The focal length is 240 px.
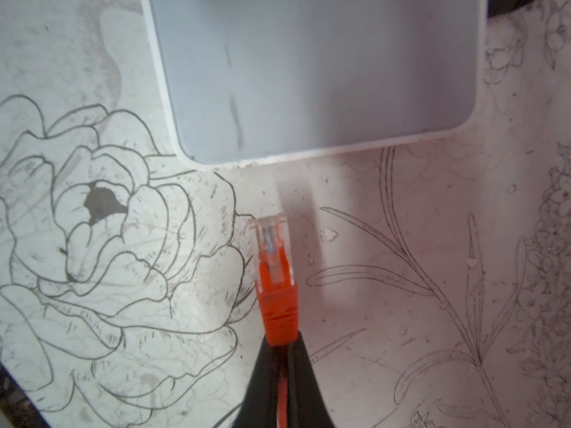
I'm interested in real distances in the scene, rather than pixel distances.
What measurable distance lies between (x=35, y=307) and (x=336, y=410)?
0.150 m

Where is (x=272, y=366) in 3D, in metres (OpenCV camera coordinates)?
(-0.004, 0.044, 0.076)

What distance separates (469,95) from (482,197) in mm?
55

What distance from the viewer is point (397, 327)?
125 millimetres

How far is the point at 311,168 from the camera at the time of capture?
102 mm

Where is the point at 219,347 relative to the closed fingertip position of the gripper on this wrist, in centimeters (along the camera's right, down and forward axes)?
(-2.8, 1.1, 2.0)

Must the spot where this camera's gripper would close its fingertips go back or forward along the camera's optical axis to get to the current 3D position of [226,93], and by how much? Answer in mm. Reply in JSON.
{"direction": "back", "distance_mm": 24}

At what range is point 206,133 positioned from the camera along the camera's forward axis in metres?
0.073

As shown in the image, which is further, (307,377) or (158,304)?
(158,304)

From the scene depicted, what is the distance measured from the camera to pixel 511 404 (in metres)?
0.148

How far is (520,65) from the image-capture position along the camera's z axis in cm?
10.3

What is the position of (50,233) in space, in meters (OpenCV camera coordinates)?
(-0.095, 0.007, 0.095)

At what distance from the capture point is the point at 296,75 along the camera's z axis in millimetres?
73

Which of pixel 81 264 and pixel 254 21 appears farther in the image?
pixel 81 264

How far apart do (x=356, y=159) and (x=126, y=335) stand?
0.413 ft

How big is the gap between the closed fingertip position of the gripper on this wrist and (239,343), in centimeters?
3.0

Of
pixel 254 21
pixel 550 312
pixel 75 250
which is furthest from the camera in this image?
pixel 550 312

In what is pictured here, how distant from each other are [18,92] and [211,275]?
0.094 meters

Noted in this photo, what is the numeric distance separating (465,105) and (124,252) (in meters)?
0.138

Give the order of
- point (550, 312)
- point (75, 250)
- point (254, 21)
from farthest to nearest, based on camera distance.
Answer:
point (550, 312), point (75, 250), point (254, 21)

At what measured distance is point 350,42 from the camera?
73 mm

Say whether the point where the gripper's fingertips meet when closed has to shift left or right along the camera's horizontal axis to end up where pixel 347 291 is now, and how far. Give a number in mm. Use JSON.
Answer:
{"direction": "right", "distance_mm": 33}

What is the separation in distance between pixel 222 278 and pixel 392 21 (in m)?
0.107

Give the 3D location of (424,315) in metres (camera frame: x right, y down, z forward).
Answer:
(0.071, 0.048, 0.126)

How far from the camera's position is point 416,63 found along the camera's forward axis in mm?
76

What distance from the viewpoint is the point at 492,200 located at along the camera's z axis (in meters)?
0.116
